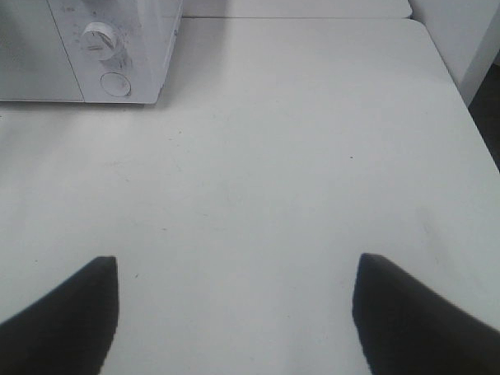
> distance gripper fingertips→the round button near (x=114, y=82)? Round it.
43 centimeters
